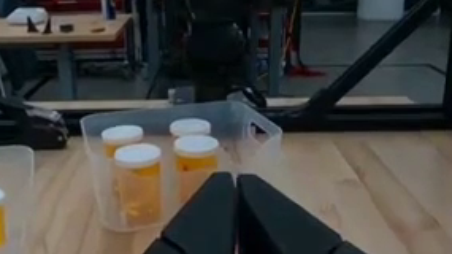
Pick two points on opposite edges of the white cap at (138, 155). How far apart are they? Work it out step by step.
True size ≈ 4.5 cm
Opposite edges: (114, 155), (160, 155)
Apparent size = 160 - 114 = 46 px
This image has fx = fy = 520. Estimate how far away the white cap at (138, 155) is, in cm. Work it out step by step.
Depth = focal length · true size / apparent size = 520 · 4.5 / 46 = 50.9 cm
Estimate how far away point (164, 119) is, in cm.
63.4
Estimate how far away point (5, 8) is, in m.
3.139
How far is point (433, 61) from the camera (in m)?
4.531
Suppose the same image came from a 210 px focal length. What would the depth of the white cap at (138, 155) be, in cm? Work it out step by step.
Depth = focal length · true size / apparent size = 210 · 4.5 / 46 = 20.5 cm
